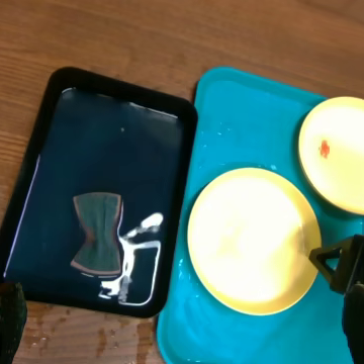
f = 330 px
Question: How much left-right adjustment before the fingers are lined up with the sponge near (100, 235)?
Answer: Something like 0.098 meters left.

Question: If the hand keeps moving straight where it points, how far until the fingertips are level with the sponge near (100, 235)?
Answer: 0.242 meters more.

